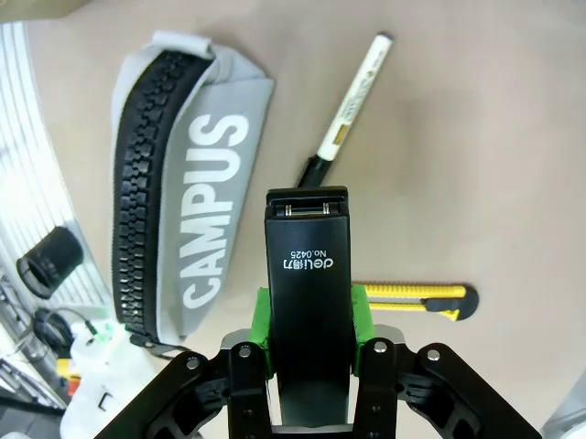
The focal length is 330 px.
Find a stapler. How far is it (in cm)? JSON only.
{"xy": [308, 293], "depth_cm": 11.6}
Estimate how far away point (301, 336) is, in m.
0.12
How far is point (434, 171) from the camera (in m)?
0.22
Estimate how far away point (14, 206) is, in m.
0.46
